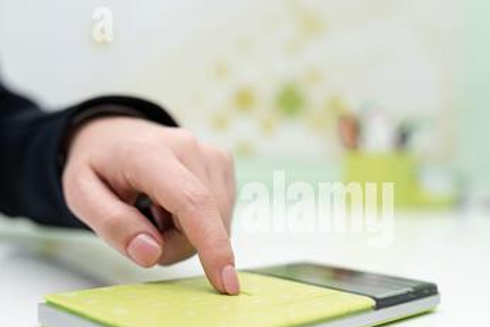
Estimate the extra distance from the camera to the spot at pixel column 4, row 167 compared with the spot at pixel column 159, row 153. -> around 140 mm
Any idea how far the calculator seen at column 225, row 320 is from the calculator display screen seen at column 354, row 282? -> around 88 mm
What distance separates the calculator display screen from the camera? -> around 399 mm
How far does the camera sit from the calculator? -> around 328 mm
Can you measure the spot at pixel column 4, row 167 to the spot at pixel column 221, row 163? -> around 176 mm
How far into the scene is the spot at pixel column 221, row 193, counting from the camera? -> around 443 mm
